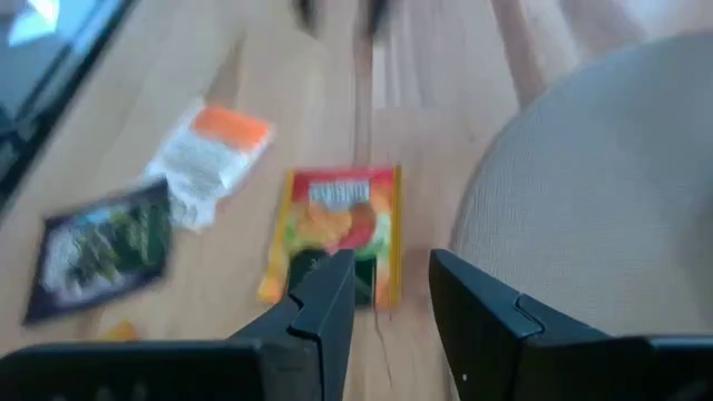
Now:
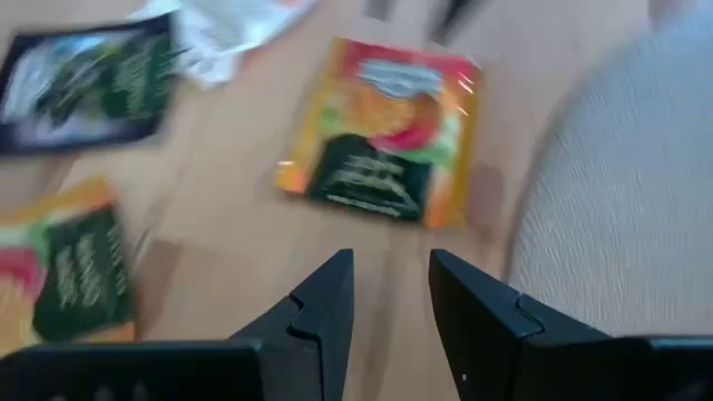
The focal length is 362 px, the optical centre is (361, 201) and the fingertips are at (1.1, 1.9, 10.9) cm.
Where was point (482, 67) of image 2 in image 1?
[400, 170]
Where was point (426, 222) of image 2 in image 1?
[375, 303]
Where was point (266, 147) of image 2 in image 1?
[248, 269]
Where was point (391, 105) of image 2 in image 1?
[336, 216]
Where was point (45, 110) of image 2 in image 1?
[76, 276]
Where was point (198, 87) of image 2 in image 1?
[189, 234]
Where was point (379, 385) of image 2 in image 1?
out of view
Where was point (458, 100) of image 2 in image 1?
[385, 201]
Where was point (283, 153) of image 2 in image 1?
[261, 270]
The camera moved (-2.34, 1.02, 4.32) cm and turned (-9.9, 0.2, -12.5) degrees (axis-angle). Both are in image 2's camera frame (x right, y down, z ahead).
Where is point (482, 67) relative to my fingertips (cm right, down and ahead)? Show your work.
Same point in image 1: (400, 170)
Lens distortion: small
With the camera's turn undone = (400, 170) rotated by (9.9, -0.2, 12.5) degrees = (413, 115)
Shift in x = 413 − 482 = -69 px
Pixels from centre = 413 − 361 = 52 px
Depth = (focal length × move right − pixels from centre × move ahead) ÷ shift = (362 × (-2.34) − 52 × 4.32) ÷ (-69) = (-847.08 − 224.64) ÷ (-69) = -1071.72 ÷ (-69) = 15.5 cm
Right of the camera = (x − centre x) × depth ÷ focal length = (482 − 361) × 15.5 ÷ 362 = 5.2 cm
Down from the camera = (y − centre y) × depth ÷ focal length = (67 − 201) × 15.5 ÷ 362 = -5.7 cm
From the fingertips = (right, down, depth) − fingertips = (5.2, -5.7, 15.5) − (1.1, 1.9, 10.9) = (4.1, -7.6, 4.6) cm
Between the fingers? no
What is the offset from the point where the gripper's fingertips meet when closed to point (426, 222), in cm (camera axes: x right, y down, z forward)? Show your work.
Same point in image 1: (375, 303)
Lens distortion: small
With the camera's turn undone = (375, 303) rotated by (9.9, -0.2, 12.5) degrees = (358, 239)
Shift in x = 358 − 426 = -68 px
Pixels from centre = 358 − 361 = -3 px
Depth = (focal length × move right − pixels from centre × move ahead) ÷ shift = (362 × (-2.34) − (-3) × 4.32) ÷ (-68) = (-847.08 − (-12.96)) ÷ (-68) = -834.12 ÷ (-68) = 12.3 cm
Right of the camera = (x − centre x) × depth ÷ focal length = (426 − 361) × 12.3 ÷ 362 = 2.2 cm
Down from the camera = (y − centre y) × depth ÷ focal length = (222 − 201) × 12.3 ÷ 362 = 0.7 cm
From the fingertips = (right, down, depth) − fingertips = (2.2, 0.7, 12.3) − (1.1, 1.9, 10.9) = (1.1, -1.2, 1.4) cm
Between the fingers? no
